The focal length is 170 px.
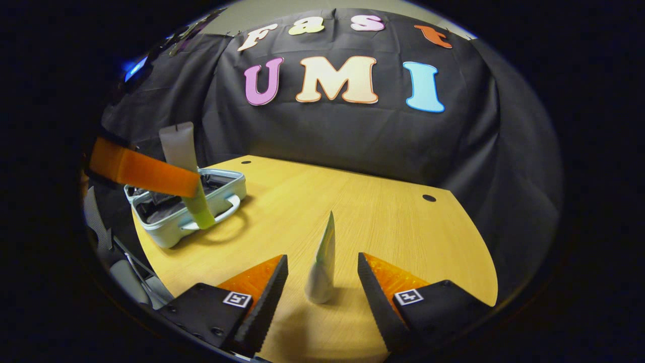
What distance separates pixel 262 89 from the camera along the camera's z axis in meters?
0.69

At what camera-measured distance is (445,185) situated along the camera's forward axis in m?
0.63

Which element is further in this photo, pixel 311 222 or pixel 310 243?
pixel 311 222

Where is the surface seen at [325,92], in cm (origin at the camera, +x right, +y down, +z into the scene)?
(1.0, -49.3, 63.2)

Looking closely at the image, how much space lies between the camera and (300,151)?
79.4cm

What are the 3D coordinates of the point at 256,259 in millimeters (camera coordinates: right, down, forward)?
(-125, 157, 256)

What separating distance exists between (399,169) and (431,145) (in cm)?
20.3

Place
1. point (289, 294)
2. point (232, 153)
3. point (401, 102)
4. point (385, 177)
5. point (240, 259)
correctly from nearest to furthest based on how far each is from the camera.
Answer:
point (289, 294) → point (240, 259) → point (401, 102) → point (385, 177) → point (232, 153)

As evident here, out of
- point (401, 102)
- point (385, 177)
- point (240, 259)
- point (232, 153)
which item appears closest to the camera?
point (240, 259)

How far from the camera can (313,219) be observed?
39.6 cm

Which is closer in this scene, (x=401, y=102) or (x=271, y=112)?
(x=401, y=102)

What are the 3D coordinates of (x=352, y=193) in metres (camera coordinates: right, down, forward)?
(0.099, 0.028, 0.536)

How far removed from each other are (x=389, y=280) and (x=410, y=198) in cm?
49.4

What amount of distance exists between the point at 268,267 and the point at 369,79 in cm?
80.5

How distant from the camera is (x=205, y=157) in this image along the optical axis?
3.232 ft

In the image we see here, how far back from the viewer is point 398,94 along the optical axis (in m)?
0.54

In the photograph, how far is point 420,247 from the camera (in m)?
0.29

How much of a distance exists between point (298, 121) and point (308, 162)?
9.50 inches

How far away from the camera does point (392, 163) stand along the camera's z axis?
678 millimetres

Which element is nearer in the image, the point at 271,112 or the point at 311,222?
the point at 311,222

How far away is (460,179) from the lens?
58.6cm

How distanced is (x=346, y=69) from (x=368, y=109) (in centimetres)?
26.0

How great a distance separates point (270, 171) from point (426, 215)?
63.7cm
